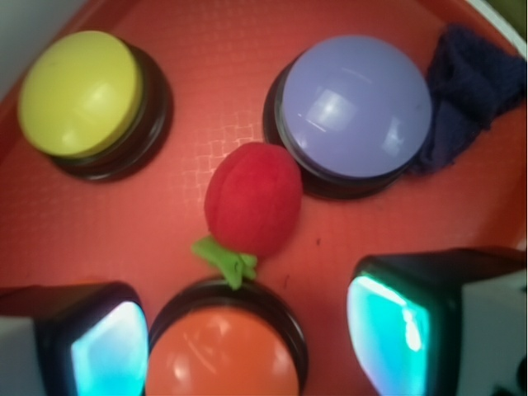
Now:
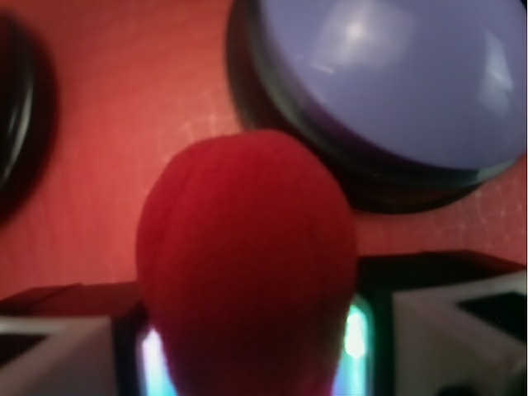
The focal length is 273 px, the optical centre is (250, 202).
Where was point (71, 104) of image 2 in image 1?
[179, 119]
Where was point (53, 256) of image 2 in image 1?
[156, 196]
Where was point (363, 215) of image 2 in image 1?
[320, 200]
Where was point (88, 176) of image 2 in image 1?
[183, 158]
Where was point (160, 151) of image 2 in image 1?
[222, 151]
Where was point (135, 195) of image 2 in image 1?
[206, 171]
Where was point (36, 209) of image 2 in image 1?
[151, 170]
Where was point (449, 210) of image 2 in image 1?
[367, 205]
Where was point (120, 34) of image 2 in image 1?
[210, 87]
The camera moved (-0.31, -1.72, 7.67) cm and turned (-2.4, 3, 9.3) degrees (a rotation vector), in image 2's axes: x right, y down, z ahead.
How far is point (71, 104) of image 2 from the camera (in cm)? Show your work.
Same point in image 1: (179, 119)
Lens distortion: too large to triangulate
Estimated depth: about 8.3 cm
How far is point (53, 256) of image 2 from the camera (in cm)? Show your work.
Same point in image 1: (156, 196)
Lens distortion: too large to triangulate
Estimated depth: about 8.1 cm
